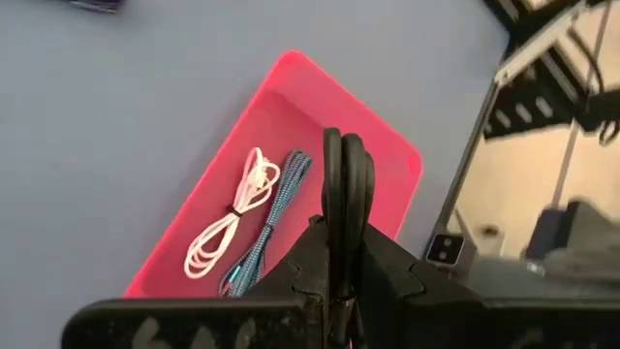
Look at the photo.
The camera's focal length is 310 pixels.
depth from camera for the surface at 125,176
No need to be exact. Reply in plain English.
From the lens, the surface at 125,176 is about 26 cm away.

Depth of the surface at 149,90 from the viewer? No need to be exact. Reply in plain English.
Relative to the camera, the surface at 149,90 sits at a depth of 28 cm.

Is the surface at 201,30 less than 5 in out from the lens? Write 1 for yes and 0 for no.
0

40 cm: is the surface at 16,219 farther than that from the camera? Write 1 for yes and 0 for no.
0

